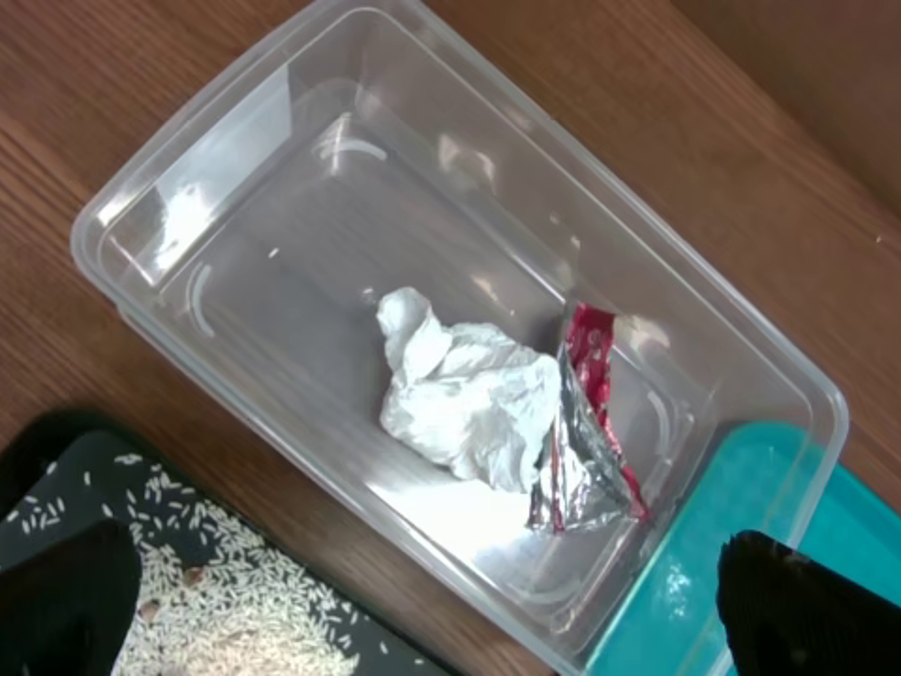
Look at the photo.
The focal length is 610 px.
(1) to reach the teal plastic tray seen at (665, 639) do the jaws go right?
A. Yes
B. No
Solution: A.
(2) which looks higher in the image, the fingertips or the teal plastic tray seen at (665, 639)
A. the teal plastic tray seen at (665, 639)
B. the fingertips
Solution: B.
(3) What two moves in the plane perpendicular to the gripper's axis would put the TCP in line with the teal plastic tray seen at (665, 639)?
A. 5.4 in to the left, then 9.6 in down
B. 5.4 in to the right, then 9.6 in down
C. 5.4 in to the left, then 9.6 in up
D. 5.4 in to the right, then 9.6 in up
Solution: B.
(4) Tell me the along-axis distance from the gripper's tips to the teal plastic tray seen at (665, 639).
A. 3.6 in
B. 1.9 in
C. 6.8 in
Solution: C.
